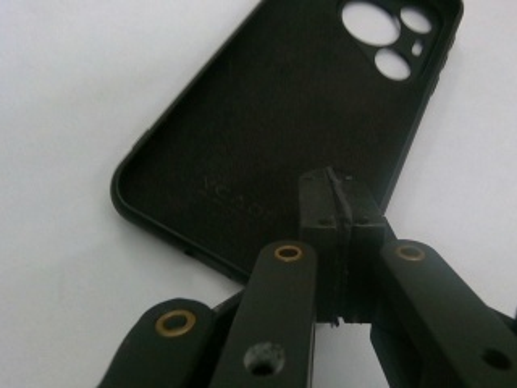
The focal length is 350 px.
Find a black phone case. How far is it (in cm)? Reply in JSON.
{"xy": [290, 109], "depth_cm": 13.4}
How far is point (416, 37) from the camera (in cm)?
16.6
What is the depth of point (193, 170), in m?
0.12
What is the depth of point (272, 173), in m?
0.12
